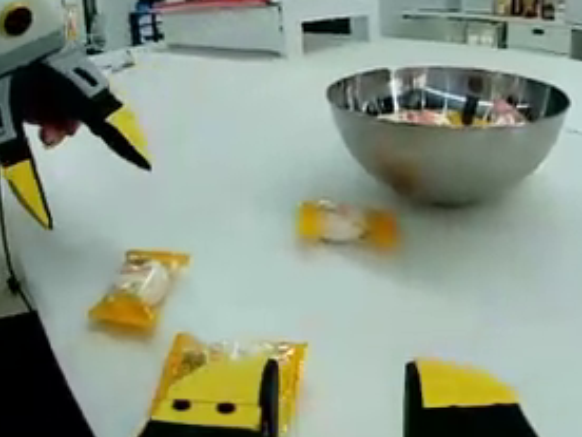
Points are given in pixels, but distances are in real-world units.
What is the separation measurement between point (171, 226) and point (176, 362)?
0.170 metres

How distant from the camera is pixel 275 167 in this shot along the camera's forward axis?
0.449 m

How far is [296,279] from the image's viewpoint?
0.934 feet

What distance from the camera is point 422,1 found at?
267.4 centimetres

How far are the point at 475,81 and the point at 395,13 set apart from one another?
2820 mm

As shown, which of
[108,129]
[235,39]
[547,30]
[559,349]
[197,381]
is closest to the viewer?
[197,381]

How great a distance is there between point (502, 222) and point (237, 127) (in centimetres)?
37.9

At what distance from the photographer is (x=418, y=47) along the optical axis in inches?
43.39

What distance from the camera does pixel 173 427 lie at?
82 mm

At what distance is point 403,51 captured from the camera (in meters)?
1.063

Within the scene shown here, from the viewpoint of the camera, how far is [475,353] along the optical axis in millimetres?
210

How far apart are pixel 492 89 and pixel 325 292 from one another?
246 mm

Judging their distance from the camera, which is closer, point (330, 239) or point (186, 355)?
point (186, 355)

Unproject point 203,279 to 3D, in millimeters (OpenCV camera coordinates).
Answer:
(-58, 42, 292)

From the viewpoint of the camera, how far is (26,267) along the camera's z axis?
31.2cm

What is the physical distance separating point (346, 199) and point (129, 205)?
200 mm

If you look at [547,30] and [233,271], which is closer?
[233,271]

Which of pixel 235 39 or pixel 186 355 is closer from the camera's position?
pixel 186 355

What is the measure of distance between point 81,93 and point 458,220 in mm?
298

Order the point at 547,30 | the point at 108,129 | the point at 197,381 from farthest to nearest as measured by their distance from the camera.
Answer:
1. the point at 547,30
2. the point at 108,129
3. the point at 197,381

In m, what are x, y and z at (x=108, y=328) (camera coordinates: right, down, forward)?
(-0.112, 0.070, 0.252)

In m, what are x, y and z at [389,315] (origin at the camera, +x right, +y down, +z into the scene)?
(0.054, 0.056, 0.246)

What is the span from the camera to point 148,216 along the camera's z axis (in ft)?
1.237
